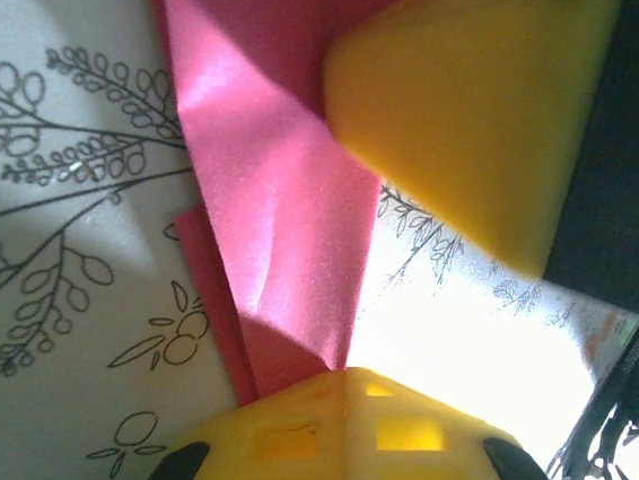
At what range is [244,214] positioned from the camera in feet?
0.217

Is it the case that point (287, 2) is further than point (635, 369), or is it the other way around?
point (635, 369)

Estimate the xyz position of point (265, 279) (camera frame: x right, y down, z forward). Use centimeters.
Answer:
(-0.9, 0.6, 7.2)

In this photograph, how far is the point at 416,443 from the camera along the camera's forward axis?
73 millimetres

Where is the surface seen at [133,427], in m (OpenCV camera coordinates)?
(-0.027, 0.027, 0.065)

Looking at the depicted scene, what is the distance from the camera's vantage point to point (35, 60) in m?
0.046

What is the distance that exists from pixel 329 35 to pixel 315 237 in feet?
0.107

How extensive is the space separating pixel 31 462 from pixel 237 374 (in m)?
0.029

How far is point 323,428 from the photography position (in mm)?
69

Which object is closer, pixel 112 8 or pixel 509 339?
pixel 112 8

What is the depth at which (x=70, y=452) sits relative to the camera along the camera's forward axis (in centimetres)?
6.0

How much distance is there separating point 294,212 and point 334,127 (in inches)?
0.60

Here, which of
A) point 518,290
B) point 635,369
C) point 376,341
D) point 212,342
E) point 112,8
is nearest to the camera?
point 112,8

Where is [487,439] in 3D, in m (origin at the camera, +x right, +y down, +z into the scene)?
(0.024, 0.029, 0.063)

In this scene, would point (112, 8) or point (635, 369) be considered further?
point (635, 369)

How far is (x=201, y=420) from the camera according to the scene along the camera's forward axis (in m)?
0.073

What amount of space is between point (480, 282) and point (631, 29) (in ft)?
0.321

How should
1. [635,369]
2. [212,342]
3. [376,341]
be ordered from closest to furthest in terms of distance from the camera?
[212,342] → [376,341] → [635,369]

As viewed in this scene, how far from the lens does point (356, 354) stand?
97 millimetres

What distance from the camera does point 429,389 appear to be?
0.124 meters

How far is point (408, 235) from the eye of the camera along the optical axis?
3.83 inches

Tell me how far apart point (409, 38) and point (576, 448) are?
32.1cm

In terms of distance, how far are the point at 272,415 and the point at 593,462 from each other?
31.0 centimetres
